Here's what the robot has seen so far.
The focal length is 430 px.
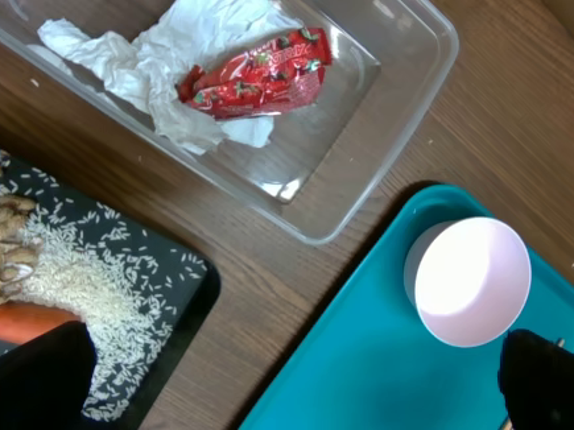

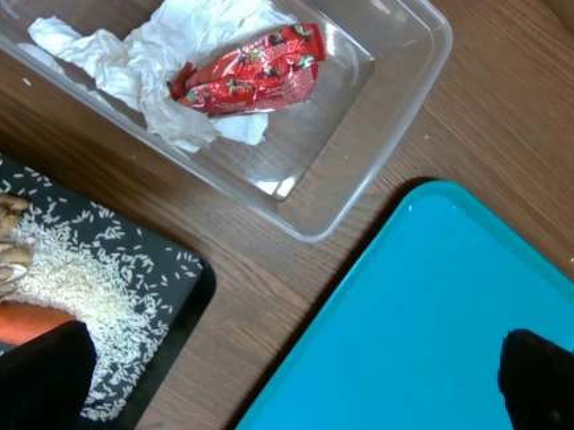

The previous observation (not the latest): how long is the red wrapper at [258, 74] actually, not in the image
11.3 cm
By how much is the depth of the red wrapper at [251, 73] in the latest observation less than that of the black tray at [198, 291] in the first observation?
6.6 cm
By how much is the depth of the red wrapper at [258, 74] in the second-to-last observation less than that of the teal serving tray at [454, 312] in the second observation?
13.2 cm
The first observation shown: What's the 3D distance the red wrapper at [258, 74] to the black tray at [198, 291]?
19.0 cm
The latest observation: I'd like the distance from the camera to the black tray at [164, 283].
36.2 cm
